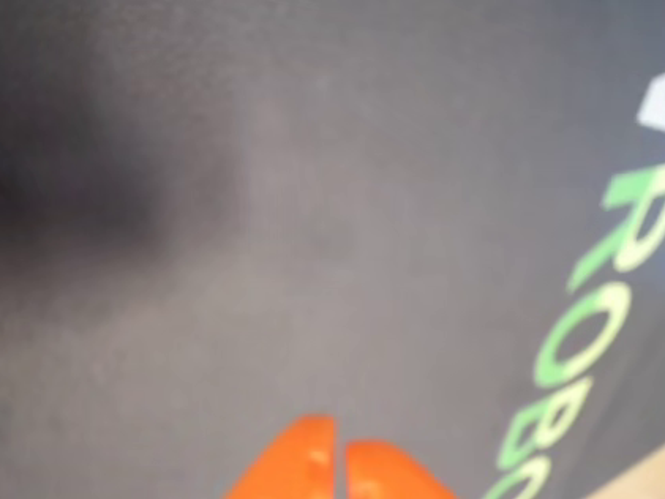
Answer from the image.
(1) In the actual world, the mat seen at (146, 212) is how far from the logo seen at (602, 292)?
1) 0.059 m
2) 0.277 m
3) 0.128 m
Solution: 2)
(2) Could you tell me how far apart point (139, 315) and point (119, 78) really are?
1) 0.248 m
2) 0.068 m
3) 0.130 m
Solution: 2)
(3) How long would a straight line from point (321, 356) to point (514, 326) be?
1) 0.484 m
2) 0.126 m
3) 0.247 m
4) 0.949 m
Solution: 2)
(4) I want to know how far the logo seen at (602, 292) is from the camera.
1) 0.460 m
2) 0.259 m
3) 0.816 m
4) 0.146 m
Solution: 2)
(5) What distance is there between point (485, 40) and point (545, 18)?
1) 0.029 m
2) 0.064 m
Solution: 1)
